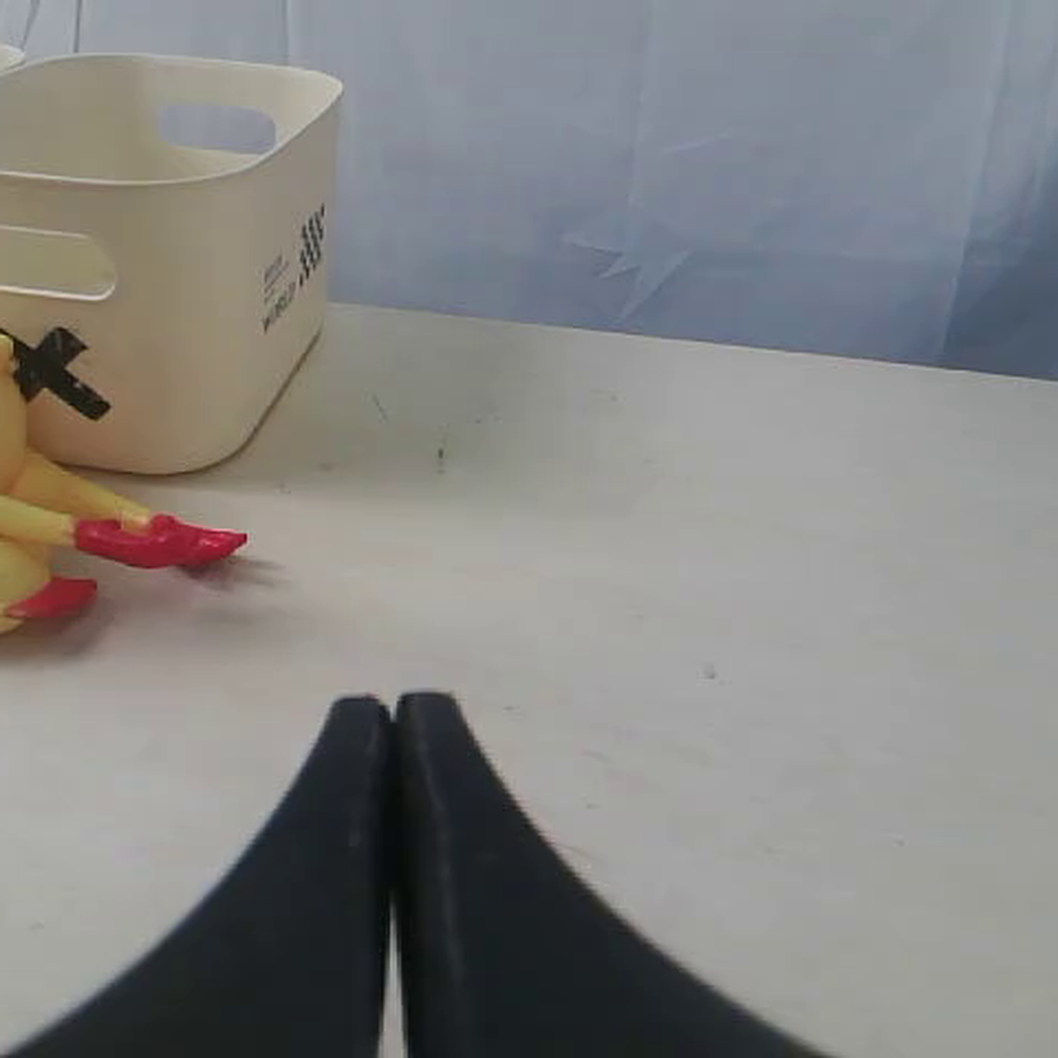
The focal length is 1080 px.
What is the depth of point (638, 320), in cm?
81.6
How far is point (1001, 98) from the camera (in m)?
0.68
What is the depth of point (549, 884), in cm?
7.9
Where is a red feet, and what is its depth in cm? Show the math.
Pixel: (168, 541)
Edge pixels: (76, 542), (243, 542)
Apparent size = 243 - 76 = 167 px
True size ~ 6.9 cm
Depth = focal length * true size / apparent size = 1080 * 6.9 / 167 = 44.6 cm
